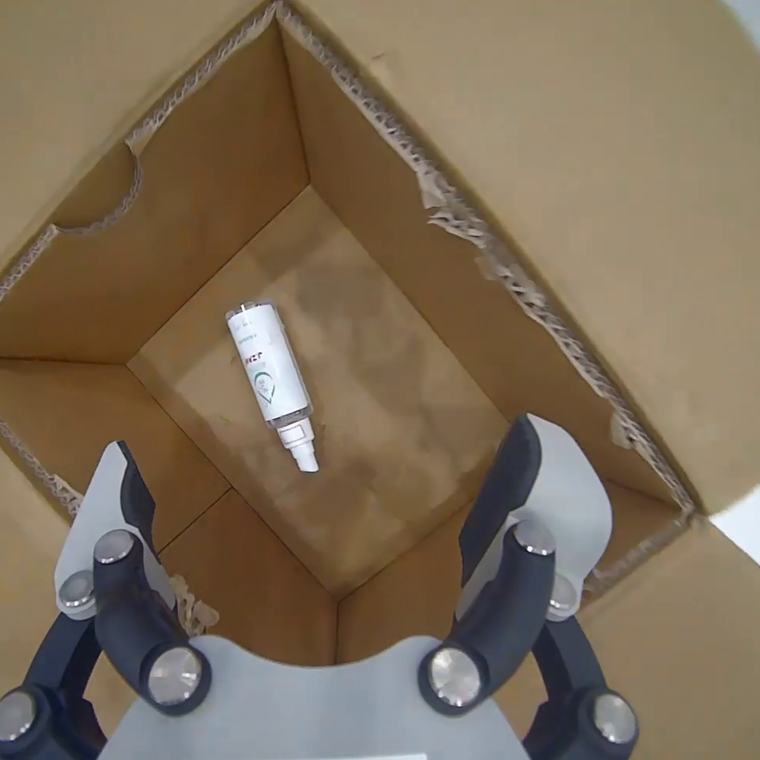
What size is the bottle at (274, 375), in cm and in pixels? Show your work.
True size: about 13.6 cm
Opposite edges: (247, 304), (312, 472)
Size in pixels = sqrt((312 - 247)^2 + (472 - 304)^2) = 180 px
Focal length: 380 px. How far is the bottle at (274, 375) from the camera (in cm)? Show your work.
Depth = focal length * true size / size in pixels = 380 * 13.6 / 180 = 28.7 cm
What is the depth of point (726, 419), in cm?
15.0
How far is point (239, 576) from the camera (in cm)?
24.8
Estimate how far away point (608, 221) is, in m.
0.143
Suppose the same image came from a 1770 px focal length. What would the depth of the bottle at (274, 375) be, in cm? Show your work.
Depth = focal length * true size / size in pixels = 1770 * 13.6 / 180 = 133.7 cm
